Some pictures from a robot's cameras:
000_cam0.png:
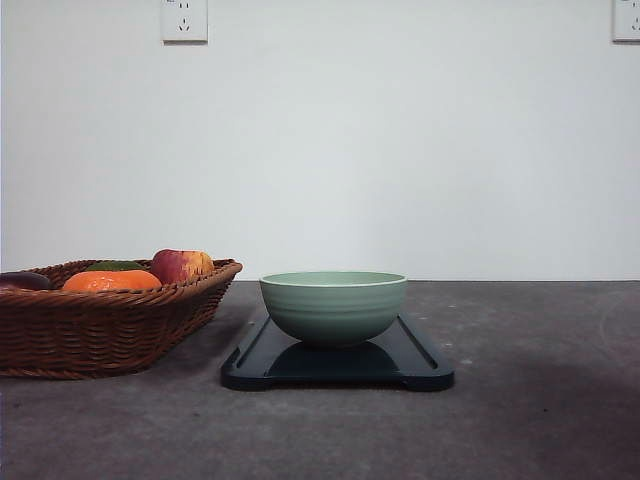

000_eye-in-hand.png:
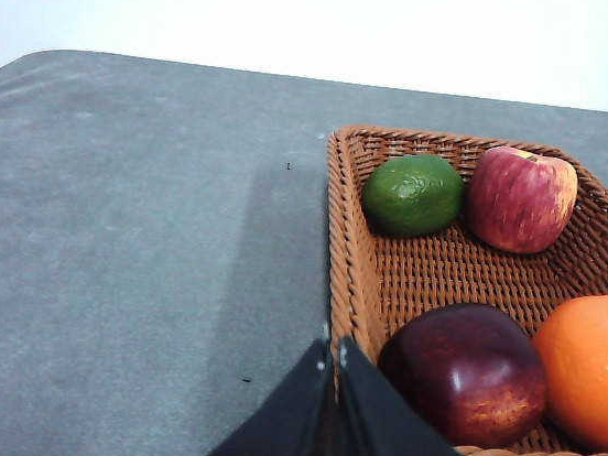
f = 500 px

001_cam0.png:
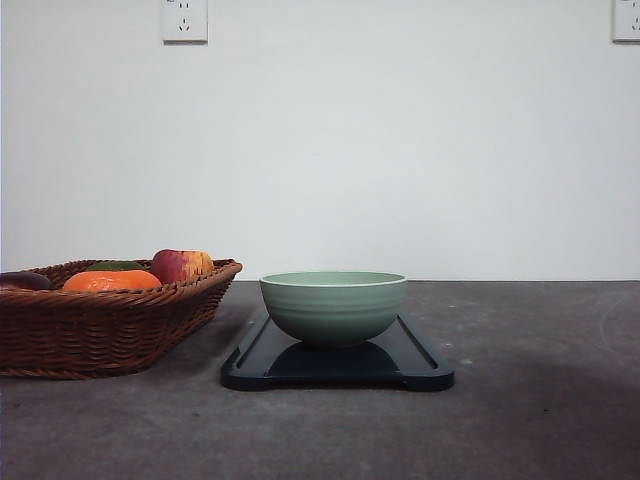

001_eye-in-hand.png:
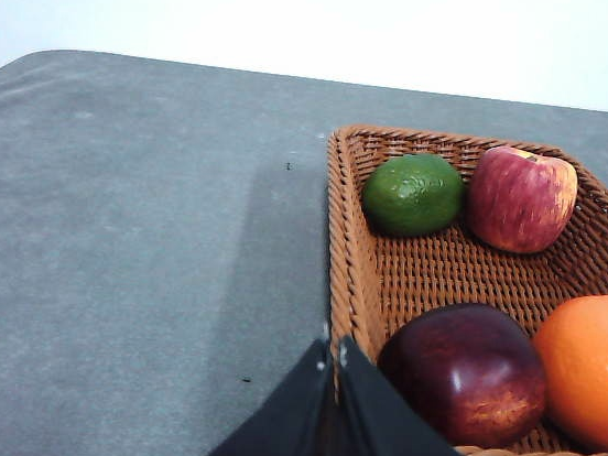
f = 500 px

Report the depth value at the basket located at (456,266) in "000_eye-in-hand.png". The distance from the camera to the basket located at (456,266) in "000_eye-in-hand.png" comes out to 0.338m.
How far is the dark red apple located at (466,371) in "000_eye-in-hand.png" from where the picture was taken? The dark red apple located at (466,371) in "000_eye-in-hand.png" is at a depth of 0.186m.
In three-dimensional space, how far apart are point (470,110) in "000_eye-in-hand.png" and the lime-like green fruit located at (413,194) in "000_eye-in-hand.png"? As the crow flies, point (470,110) in "000_eye-in-hand.png" to the lime-like green fruit located at (413,194) in "000_eye-in-hand.png" is 0.391m.
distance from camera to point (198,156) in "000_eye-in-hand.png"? Relative to the camera, point (198,156) in "000_eye-in-hand.png" sits at a depth of 0.470m.
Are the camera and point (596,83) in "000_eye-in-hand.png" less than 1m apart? Yes
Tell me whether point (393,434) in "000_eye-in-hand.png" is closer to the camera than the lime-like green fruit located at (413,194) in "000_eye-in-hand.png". Yes
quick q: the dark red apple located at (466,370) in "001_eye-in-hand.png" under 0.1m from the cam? No
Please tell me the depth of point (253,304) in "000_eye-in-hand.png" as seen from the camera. The distance from the camera to point (253,304) in "000_eye-in-hand.png" comes out to 0.306m.
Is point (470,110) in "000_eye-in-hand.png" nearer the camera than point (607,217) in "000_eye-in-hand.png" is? No
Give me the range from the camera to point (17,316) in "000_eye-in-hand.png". The depth of point (17,316) in "000_eye-in-hand.png" is 0.284m.
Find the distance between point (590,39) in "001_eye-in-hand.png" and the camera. Point (590,39) in "001_eye-in-hand.png" appears at a camera distance of 0.663m.
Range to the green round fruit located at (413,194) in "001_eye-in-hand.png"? The green round fruit located at (413,194) in "001_eye-in-hand.png" appears at a camera distance of 0.329m.
